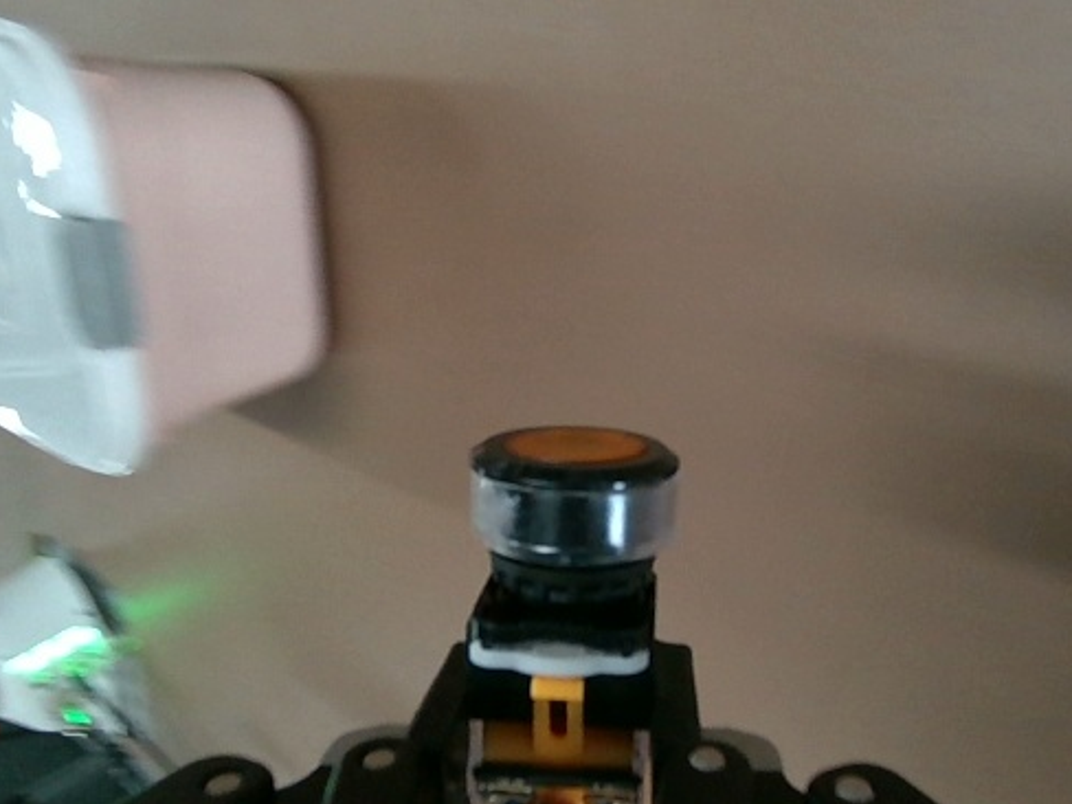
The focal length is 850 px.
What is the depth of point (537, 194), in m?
0.432
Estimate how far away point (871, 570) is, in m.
0.378
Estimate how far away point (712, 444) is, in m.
0.410
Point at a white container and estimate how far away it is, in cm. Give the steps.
Location: (124, 258)
Edges: (123, 64), (123, 471)
Size in pixels = 471 - 64 = 407 px
Real size ≈ 21.2 cm
Depth = focal length * real size / size in pixels = 850 * 21.2 / 407 = 44.3 cm
